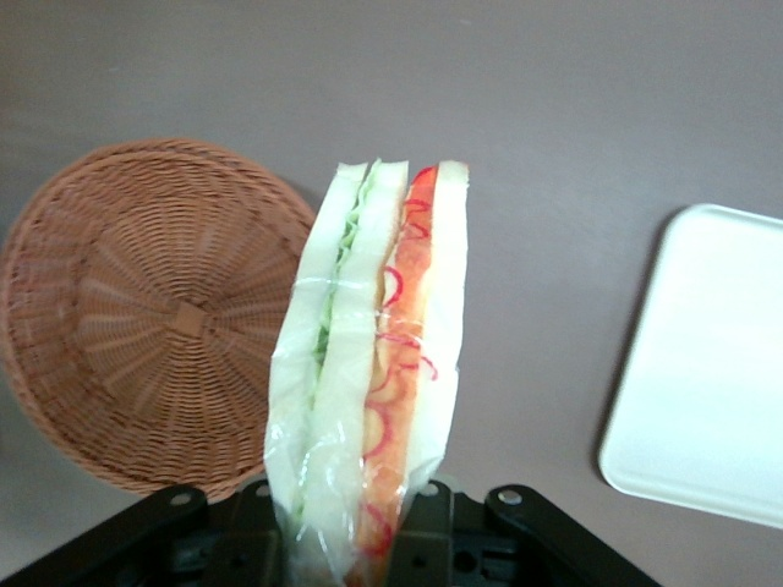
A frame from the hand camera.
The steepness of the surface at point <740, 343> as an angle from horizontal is 0°.
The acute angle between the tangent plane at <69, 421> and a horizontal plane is 57°.
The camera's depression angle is 83°.
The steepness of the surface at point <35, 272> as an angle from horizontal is 60°.
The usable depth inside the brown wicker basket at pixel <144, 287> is 46 mm.
